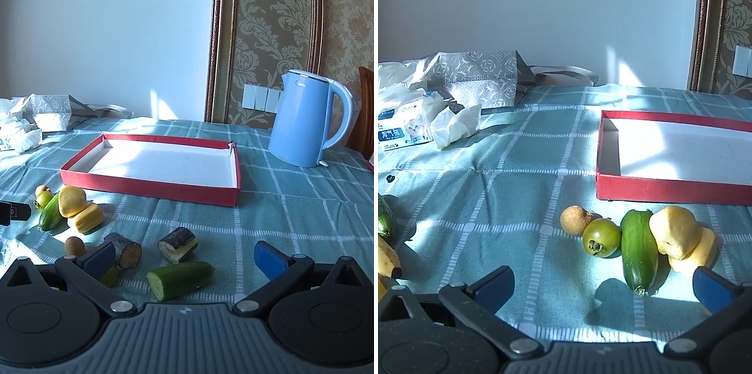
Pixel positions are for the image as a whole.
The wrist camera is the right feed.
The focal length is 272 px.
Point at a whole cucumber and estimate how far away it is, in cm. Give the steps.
Pixel: (640, 250)
Edge pixels: (621, 253), (657, 249)
Size in the image = √((657 − 621)² + (253 − 249)²) = 36 px
True size ≈ 3.1 cm
Depth = focal length × true size / size in the image = 272 × 3.1 / 36 = 23.4 cm
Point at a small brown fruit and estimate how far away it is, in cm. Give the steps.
Pixel: (573, 220)
Edge pixels: (565, 232), (583, 208)
Size in the image = √((583 − 565)² + (232 − 208)²) = 30 px
True size ≈ 2.8 cm
Depth = focal length × true size / size in the image = 272 × 2.8 / 30 = 25.4 cm
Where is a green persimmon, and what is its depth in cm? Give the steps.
Pixel: (601, 237)
Edge pixels: (601, 218), (601, 258)
Size in the image = 258 − 218 = 40 px
True size ≈ 3.5 cm
Depth = focal length × true size / size in the image = 272 × 3.5 / 40 = 23.8 cm
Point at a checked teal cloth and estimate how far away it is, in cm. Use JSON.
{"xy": [504, 190], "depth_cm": 30.8}
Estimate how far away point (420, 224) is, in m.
0.26
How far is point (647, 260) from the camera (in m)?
0.21
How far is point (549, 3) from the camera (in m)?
0.60
